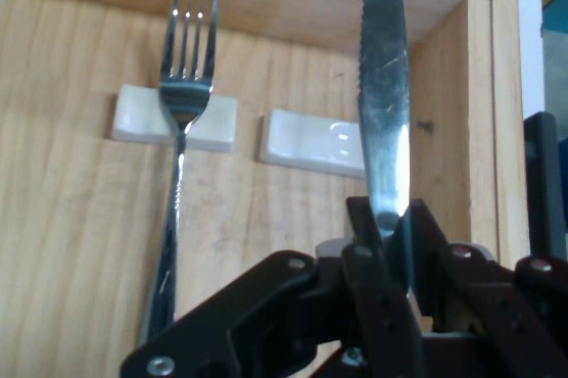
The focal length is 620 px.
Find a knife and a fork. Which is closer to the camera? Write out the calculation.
Knife: at (384, 92), depth ≈ 17.3 cm
Fork: at (178, 164), depth ≈ 36.9 cm
Compare the depths: 17.3 < 36.9
Answer: knife
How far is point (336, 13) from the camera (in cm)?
40.0
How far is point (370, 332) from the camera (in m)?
0.104
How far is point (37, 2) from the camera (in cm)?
40.6
